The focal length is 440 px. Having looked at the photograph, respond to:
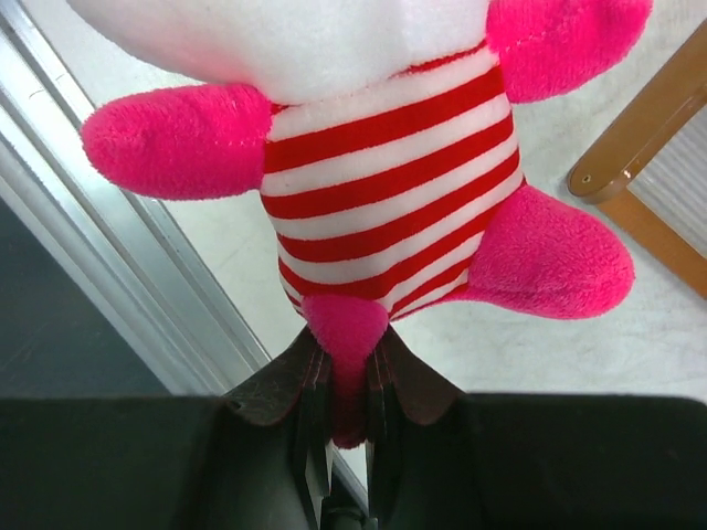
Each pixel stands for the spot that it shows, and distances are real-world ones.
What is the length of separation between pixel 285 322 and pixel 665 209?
11.01 inches

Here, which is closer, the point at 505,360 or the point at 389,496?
the point at 389,496

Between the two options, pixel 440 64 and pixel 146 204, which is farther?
pixel 146 204

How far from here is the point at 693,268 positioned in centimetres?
29.7

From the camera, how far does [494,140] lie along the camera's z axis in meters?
0.104

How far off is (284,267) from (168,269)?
0.721 ft

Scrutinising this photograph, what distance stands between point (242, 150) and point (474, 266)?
65 millimetres

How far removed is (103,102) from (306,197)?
226 millimetres

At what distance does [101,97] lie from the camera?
256mm

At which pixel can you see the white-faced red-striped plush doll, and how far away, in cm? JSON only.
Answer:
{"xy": [387, 211], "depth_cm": 10.0}

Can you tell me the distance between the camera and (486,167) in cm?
10.5

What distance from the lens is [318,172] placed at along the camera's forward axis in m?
0.095

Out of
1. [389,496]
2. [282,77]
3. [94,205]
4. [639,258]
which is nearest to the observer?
[389,496]

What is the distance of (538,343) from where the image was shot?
34.8 centimetres

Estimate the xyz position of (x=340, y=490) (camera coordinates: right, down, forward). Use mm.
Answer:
(-10, 209, 396)

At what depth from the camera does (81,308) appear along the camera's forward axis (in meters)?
0.315

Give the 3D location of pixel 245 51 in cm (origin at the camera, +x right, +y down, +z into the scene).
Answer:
(-2.0, -4.1, 8.3)

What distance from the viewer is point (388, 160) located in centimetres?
9.5
